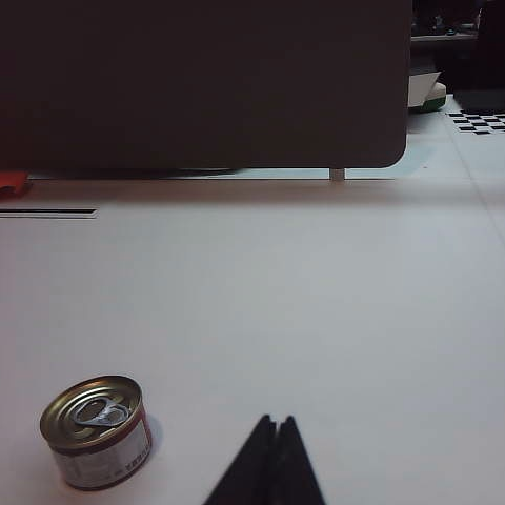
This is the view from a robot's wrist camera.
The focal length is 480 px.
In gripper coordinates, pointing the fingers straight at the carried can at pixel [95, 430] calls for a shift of 12.0 cm left and 14.1 cm down.
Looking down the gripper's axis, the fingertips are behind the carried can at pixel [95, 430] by 10.9 cm.
